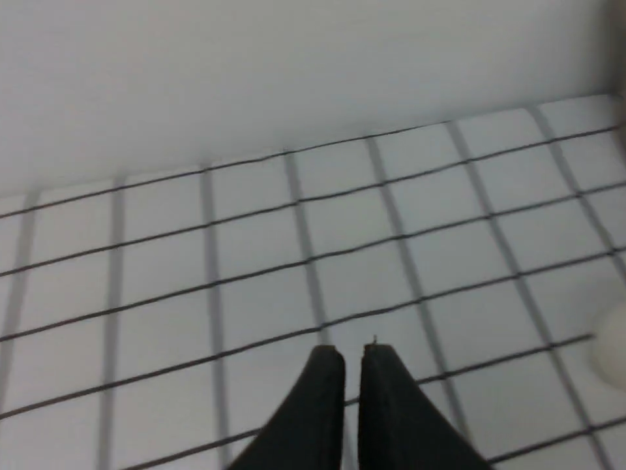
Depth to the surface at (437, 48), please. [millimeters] 312
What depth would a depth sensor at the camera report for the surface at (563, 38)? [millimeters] 312
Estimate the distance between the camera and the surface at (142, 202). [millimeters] 343
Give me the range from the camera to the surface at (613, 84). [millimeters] 343
